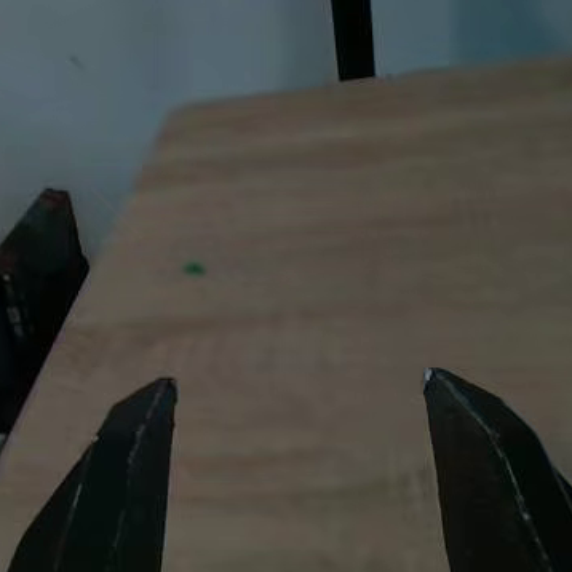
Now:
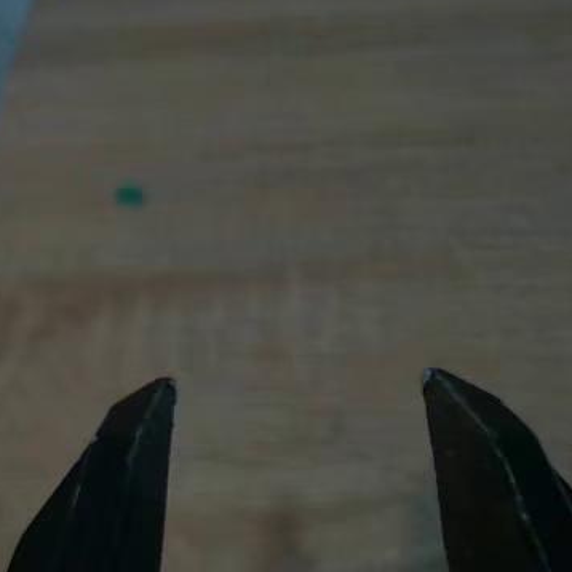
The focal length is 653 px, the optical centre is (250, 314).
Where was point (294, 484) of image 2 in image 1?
[268, 455]
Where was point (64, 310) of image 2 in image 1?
[139, 346]
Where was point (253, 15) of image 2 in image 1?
[311, 138]
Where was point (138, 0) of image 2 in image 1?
[228, 133]
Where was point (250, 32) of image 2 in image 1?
[306, 151]
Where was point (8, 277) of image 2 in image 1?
[107, 325]
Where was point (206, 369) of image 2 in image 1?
[226, 384]
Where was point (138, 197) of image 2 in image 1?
[201, 271]
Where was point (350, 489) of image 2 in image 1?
[305, 459]
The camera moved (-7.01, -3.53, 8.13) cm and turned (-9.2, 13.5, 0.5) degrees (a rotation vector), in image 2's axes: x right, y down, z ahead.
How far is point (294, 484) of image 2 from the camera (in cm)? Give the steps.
In image 1: (268, 455)
Lens distortion: small
Corrected for the turn = (268, 455) rotated by (9.2, -13.5, -0.5) degrees = (114, 350)
Shift in x = 114 - 294 = -180 px
Pixels from centre = 114 - 250 = -136 px
Depth = (focal length · move right - pixels from centre · move ahead) / shift = (653 · (-7.01) - (-136) · 8.13) / (-180) = (-4577.53 - (-1105.68)) / (-180) = -3471.85 / (-180) = 19.3 cm
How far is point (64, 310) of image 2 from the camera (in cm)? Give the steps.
In image 1: (139, 346)
Lens distortion: small
Corrected for the turn = (139, 346) rotated by (9.2, -13.5, -0.5) degrees = (-31, 241)
Shift in x = -31 - 64 = -95 px
Pixels from centre = -31 - 250 = -281 px
Depth = (focal length · move right - pixels from centre · move ahead) / shift = (653 · (-7.01) - (-281) · 8.13) / (-95) = (-4577.53 - (-2284.53)) / (-95) = -2293 / (-95) = 24.1 cm
